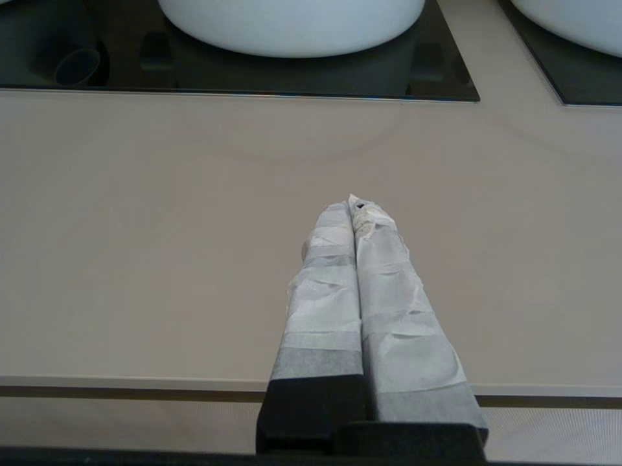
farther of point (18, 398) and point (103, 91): Point (103, 91)
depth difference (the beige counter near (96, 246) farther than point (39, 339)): 4.0 cm
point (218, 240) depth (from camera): 28.3 cm
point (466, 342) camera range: 23.8 cm
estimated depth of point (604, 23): 40.2 cm
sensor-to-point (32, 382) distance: 22.5 cm
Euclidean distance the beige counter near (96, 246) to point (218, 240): 8.1 cm
